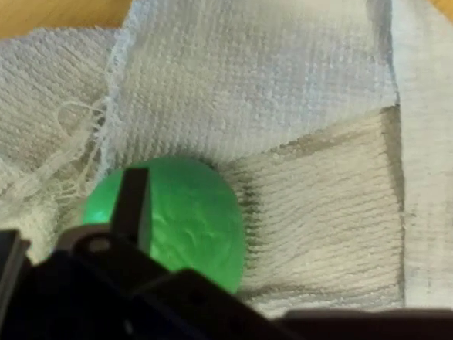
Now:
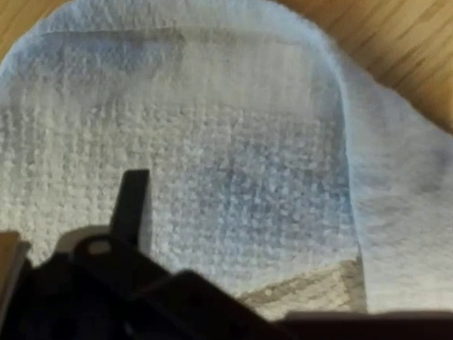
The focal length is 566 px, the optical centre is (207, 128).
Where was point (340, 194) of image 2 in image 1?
[385, 63]
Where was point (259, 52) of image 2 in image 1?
out of view
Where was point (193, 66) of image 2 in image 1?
out of view
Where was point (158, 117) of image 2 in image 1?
[269, 11]
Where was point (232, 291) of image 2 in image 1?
[311, 127]
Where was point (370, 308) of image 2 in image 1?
[401, 143]
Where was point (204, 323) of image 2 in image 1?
on the gripper
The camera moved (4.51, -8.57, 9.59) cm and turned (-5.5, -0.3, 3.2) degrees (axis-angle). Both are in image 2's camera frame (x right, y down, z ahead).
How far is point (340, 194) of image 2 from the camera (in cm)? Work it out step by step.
Match in image 1: (385, 63)
Lens distortion: small
Without the rotation = (385, 63) rotated by (5.5, 0.3, -3.2) degrees = (386, -3)
Parallax in y = -3 - 194 = -197 px
Pixels from centre = -3 - 128 = -131 px
Depth = (focal length × move down - pixels from centre × move ahead) / parallax = (566 × (-8.57) - (-131) × 9.59) / (-197) = (-4850.62 - (-1256.29)) / (-197) = -3594.33 / (-197) = 18.2 cm
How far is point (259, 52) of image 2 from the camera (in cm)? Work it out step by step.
Match in image 1: out of view, so can't triangulate
Estimated depth ≈ 18.3 cm
